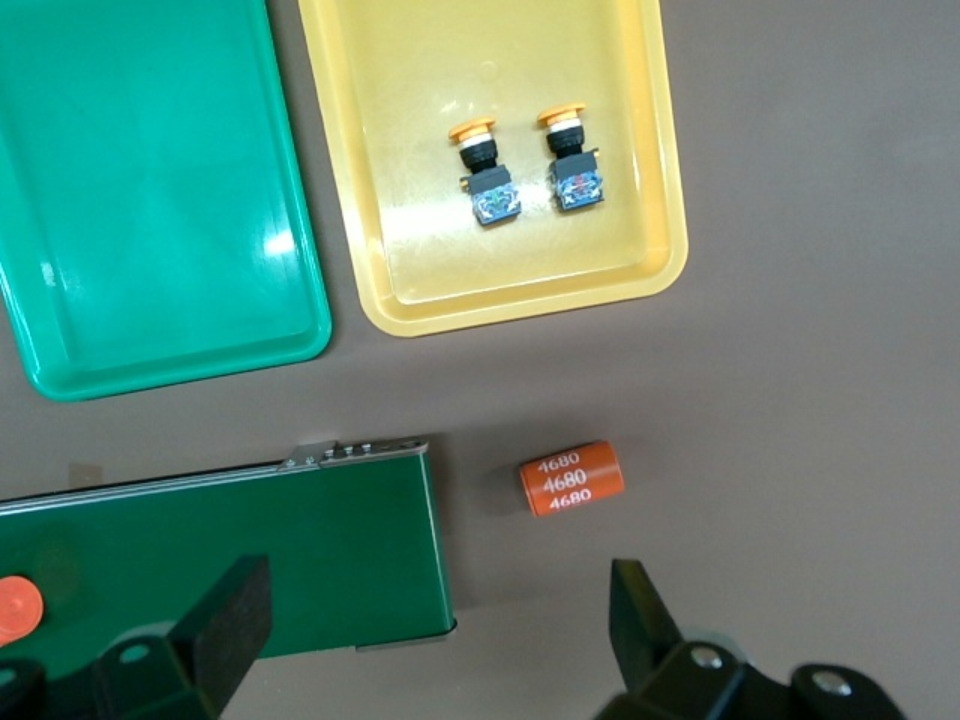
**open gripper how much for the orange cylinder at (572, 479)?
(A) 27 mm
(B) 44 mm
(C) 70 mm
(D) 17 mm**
B

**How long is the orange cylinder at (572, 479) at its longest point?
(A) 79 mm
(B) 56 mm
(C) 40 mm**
A

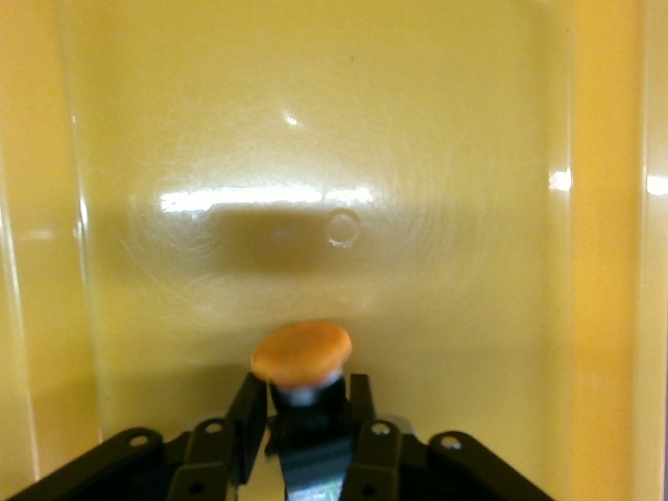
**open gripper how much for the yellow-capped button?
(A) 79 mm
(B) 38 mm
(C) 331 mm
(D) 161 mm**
B

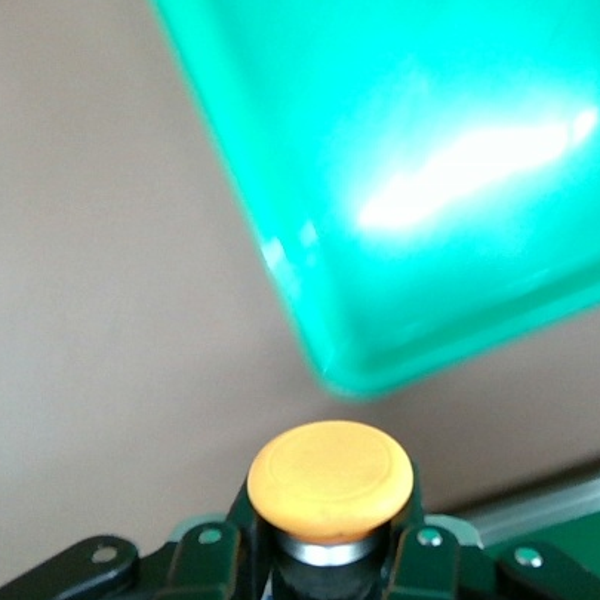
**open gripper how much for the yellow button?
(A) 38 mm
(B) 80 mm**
A

